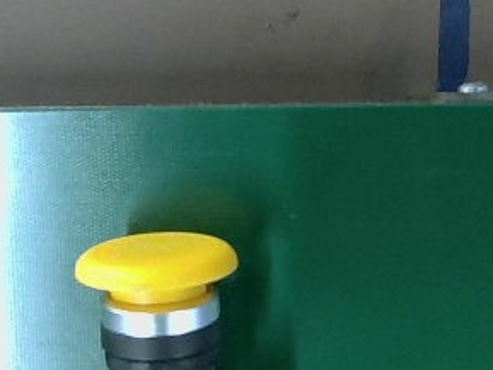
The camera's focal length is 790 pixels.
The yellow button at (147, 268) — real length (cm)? 3.9 centimetres
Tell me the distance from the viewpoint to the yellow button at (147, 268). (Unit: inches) 7.4 inches
